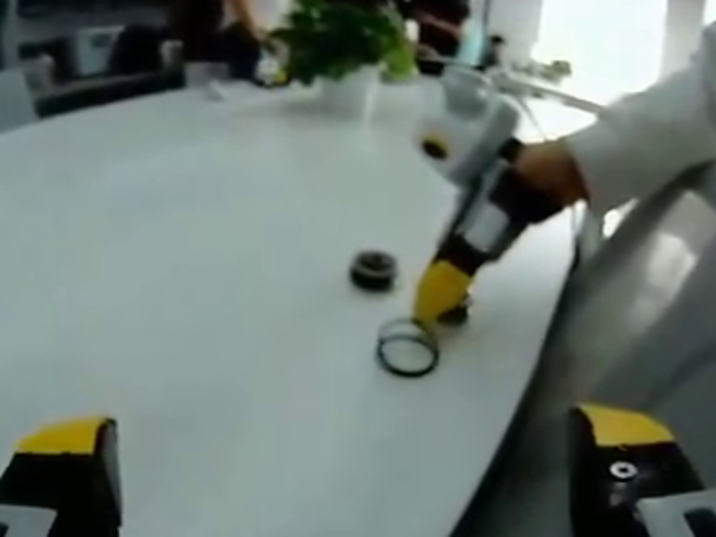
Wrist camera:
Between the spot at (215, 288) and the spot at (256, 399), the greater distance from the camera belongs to the spot at (215, 288).
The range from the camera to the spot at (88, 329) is 27 centimeters.
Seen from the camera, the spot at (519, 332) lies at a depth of 33 centimeters.
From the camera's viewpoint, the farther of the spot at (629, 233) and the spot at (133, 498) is the spot at (629, 233).
